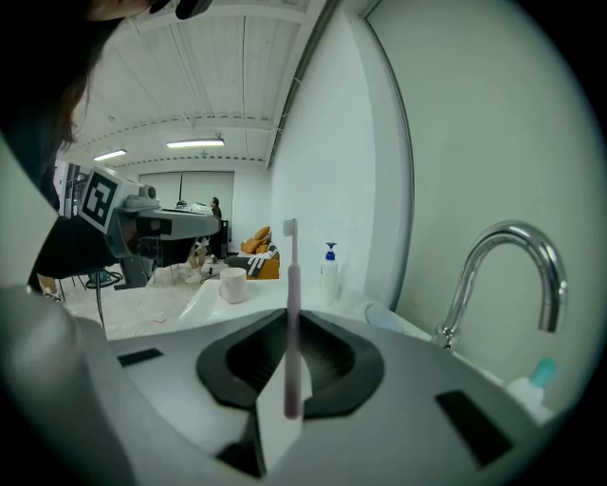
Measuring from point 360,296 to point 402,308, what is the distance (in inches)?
6.96

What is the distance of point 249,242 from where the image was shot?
3.048m

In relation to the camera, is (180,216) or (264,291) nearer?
(180,216)

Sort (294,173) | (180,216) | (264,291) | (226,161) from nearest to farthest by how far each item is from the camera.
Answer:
(180,216) < (264,291) < (294,173) < (226,161)

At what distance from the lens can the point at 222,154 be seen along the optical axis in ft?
11.061

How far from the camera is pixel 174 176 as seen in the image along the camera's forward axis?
11.227 ft

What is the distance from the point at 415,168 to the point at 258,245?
9.323ft

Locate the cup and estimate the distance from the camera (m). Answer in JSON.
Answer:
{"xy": [231, 284], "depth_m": 0.394}

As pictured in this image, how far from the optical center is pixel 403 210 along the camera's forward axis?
0.410 m

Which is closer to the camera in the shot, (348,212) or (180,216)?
(180,216)

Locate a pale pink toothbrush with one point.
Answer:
(292, 314)

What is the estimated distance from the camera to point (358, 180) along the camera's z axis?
44.6 centimetres

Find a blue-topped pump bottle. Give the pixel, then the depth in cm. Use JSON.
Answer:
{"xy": [328, 270], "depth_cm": 42.8}

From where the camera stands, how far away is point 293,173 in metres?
1.383

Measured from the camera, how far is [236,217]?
3.997 m

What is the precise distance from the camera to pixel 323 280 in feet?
1.437

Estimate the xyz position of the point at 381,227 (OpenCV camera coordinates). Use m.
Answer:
(0.258, -0.040, 0.392)

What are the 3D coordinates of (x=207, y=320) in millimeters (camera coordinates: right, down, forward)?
(-232, 209, 311)

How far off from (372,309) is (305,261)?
0.736 metres

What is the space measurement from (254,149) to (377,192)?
12.540 feet
